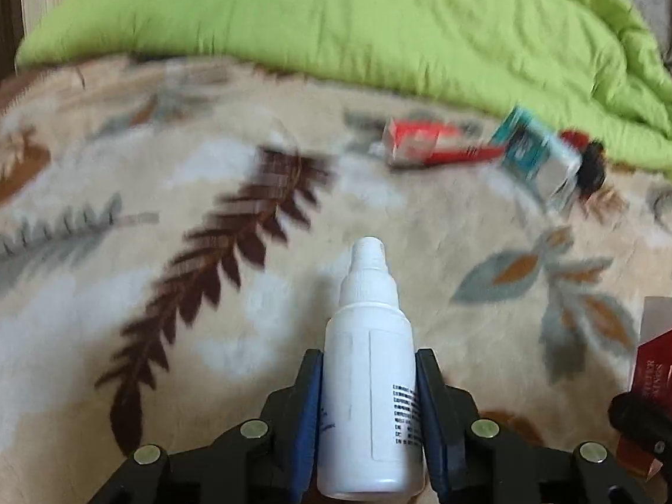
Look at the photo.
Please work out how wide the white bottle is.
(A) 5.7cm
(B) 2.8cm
(B) 2.8cm
